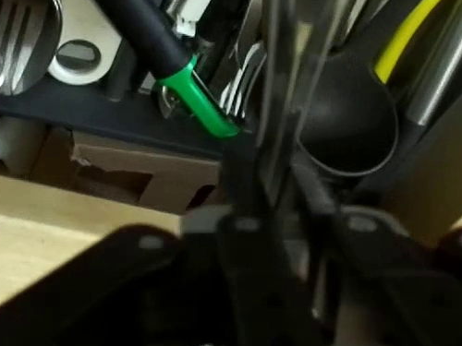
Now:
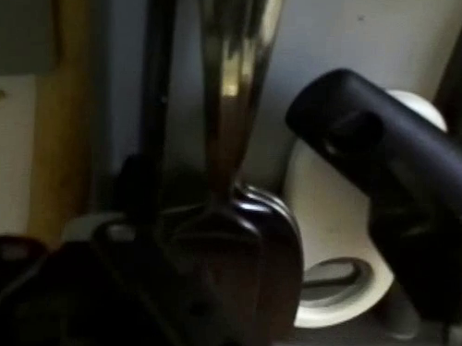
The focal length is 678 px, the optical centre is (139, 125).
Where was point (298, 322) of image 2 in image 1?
[57, 74]
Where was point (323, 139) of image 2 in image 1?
out of view
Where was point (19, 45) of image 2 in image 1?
out of view
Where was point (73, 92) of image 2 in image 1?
out of view
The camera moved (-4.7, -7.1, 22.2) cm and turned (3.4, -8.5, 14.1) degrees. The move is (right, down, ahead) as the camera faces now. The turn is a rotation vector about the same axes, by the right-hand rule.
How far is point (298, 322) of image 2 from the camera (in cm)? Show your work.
Match in image 1: (57, 74)
Lens distortion: small
With the camera's turn undone = (57, 74) rotated by (-3.4, 8.5, -14.1) degrees = (152, 123)
Shift in y = 123 - 322 = -199 px
Pixels from centre = 123 - 125 = -2 px
Depth = (focal length × move down - pixels from centre × move ahead) / shift = (678 × (-7.1) - (-2) × 22.2) / (-199) = (-4813.8 - (-44.4)) / (-199) = -4769.4 / (-199) = 24.0 cm
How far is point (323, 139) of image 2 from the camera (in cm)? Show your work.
Match in image 1: out of view, so can't triangulate
Depth by eye ≈ 17.4 cm
